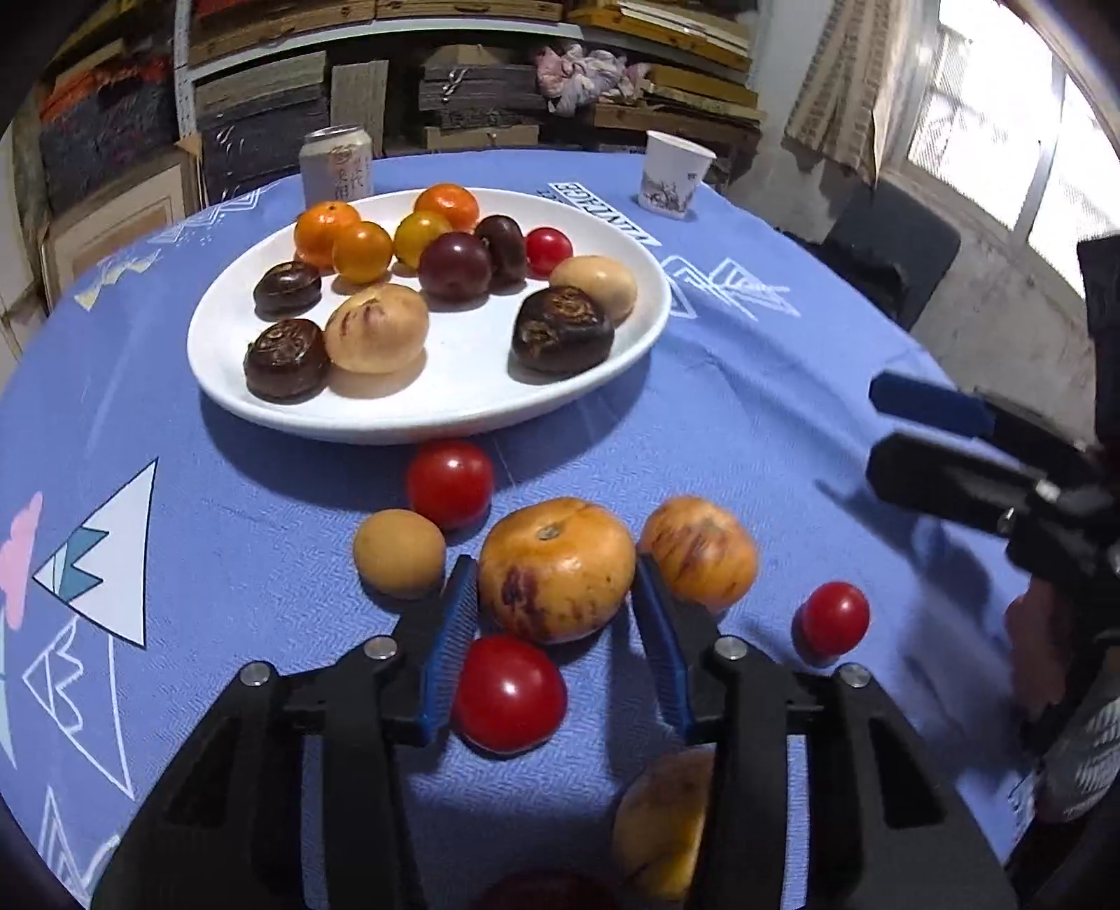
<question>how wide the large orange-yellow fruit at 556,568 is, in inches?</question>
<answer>1.6</answer>
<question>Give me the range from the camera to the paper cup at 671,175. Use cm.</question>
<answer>35.1</answer>
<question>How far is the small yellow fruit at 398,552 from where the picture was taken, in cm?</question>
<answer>11.7</answer>
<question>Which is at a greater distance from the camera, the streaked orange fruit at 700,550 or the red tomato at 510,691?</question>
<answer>streaked orange fruit</answer>
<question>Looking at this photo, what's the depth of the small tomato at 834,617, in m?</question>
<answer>0.119</answer>
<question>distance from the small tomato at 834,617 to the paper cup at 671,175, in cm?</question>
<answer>41.3</answer>
